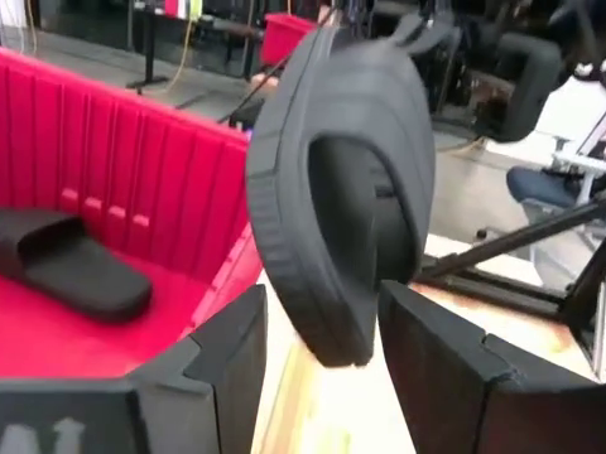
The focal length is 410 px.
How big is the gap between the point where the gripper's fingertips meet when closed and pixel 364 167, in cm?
6.9

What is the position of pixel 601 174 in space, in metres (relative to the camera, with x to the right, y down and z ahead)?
(1.536, -0.270, 2.141)

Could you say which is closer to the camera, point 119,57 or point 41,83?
point 41,83

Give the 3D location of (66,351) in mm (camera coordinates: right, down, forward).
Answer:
(-230, 121, 385)

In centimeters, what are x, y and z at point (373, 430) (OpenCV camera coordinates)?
(6.9, 20.3, 40.4)

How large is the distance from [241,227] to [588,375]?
504mm

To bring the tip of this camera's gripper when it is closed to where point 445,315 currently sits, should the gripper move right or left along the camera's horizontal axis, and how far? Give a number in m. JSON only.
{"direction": "right", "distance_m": 0.022}

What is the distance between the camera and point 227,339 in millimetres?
71

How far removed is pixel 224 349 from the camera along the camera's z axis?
0.07 m

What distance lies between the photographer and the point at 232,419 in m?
0.07

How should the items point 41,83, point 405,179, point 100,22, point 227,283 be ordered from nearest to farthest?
1. point 405,179
2. point 227,283
3. point 41,83
4. point 100,22

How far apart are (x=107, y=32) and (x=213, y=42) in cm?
137.7

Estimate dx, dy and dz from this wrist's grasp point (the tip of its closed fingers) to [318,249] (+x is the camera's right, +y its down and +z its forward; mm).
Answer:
(-2, -14, 3)

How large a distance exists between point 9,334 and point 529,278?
764 mm

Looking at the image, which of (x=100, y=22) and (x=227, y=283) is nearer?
(x=227, y=283)

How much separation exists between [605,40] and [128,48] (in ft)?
18.15

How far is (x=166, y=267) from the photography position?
52.4cm

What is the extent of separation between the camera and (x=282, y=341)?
0.48 m

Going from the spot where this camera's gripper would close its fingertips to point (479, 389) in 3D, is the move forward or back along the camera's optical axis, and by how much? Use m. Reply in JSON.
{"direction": "back", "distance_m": 0.049}

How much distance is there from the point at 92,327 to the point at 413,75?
402mm

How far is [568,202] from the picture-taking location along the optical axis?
226.7 cm

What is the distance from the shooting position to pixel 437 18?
0.31 m

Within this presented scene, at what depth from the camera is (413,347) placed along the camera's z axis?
8.3 centimetres

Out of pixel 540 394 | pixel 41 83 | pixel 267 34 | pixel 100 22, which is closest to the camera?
pixel 540 394

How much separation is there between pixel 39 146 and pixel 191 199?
0.19m

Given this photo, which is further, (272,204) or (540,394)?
(272,204)

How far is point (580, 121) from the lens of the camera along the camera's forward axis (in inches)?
109.55
